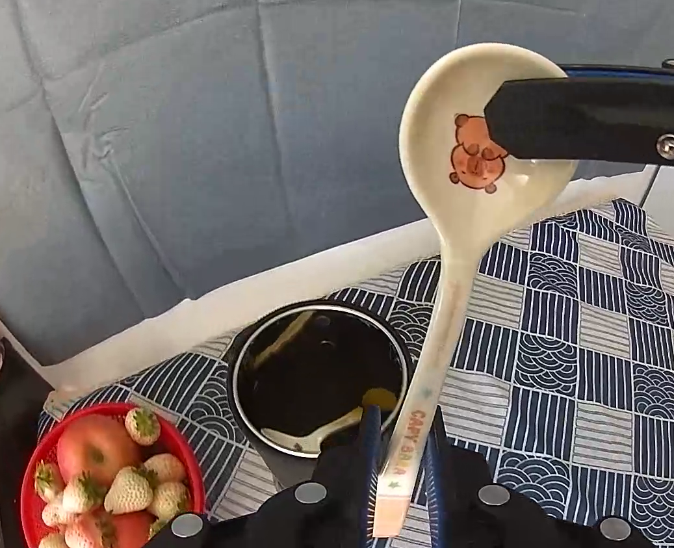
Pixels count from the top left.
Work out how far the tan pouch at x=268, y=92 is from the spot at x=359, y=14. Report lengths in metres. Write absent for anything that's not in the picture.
absent
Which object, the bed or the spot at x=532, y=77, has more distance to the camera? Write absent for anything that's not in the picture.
absent
camera to the black utensil holder distance pls
Report lengths in metres. Write absent for anything that's not in the picture.
0.250 m.
